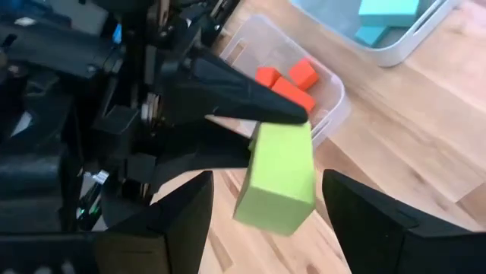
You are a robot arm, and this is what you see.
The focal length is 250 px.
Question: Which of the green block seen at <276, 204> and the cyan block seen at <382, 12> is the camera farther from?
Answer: The cyan block.

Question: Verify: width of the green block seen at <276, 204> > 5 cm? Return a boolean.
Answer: False

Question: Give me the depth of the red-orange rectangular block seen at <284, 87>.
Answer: 36.9 cm.

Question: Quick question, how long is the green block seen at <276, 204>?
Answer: 5.8 cm.

